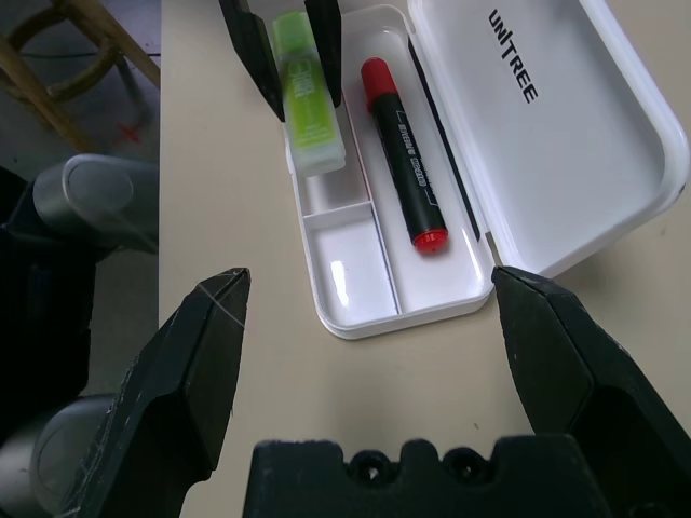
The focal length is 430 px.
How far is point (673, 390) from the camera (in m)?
0.177
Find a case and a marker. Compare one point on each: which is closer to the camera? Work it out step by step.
Case: pixel (553, 145), depth ~ 16.7 cm
Marker: pixel (423, 218), depth ~ 20.7 cm
Depths: 16.7 < 20.7
Answer: case
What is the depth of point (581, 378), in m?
0.078
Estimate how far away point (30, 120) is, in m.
1.300
